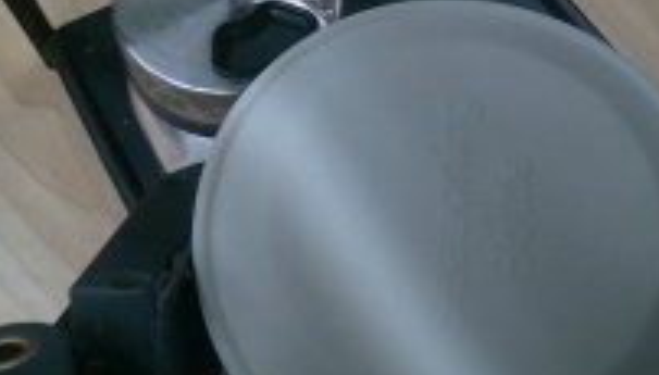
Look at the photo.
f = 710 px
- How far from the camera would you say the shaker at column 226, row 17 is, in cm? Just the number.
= 16.6
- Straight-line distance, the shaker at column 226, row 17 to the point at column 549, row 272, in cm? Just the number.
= 11.8
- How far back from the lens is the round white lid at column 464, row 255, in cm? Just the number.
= 6.9
